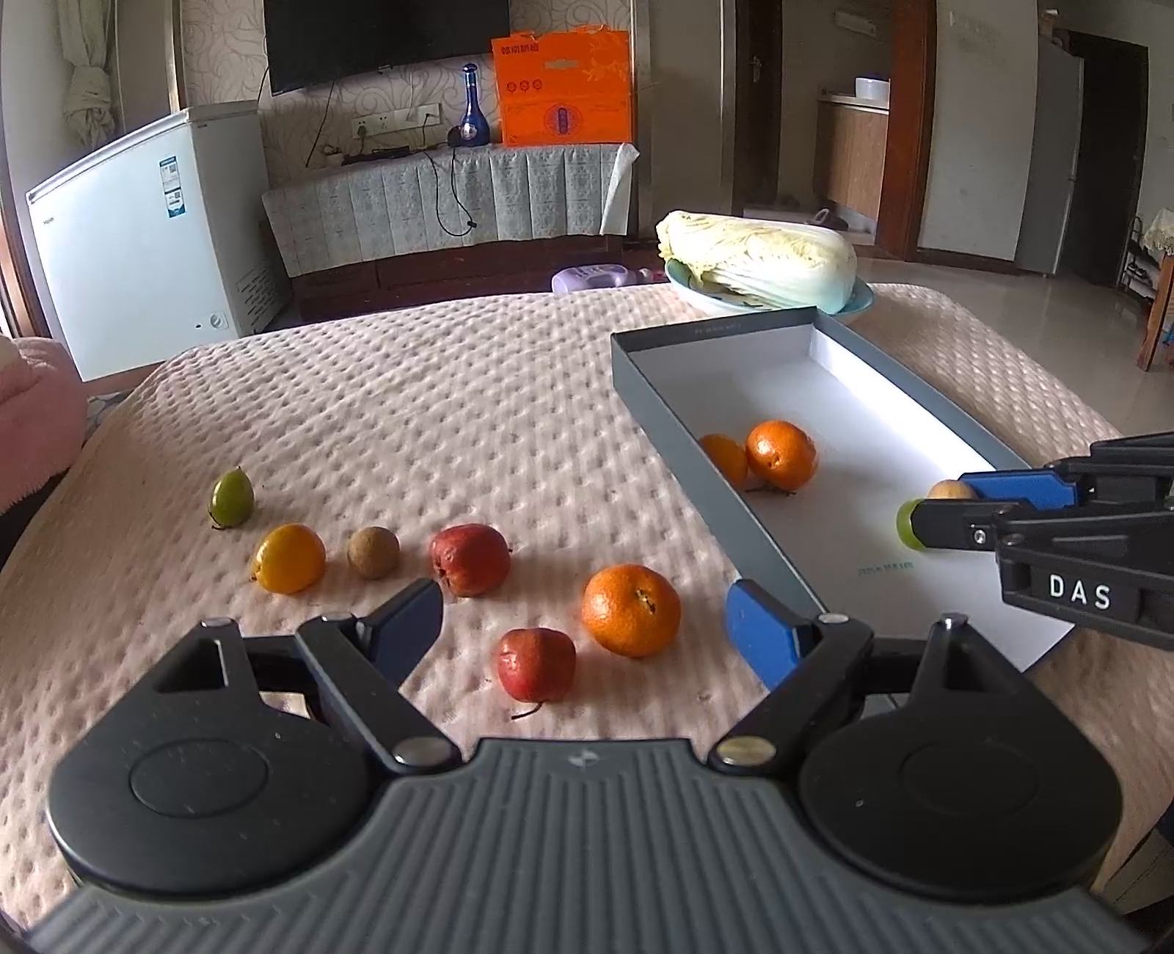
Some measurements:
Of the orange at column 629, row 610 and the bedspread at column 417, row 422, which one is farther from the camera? Looks like the bedspread.
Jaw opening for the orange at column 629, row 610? About 0.039 metres across.
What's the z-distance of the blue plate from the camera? Its depth is about 0.433 metres.
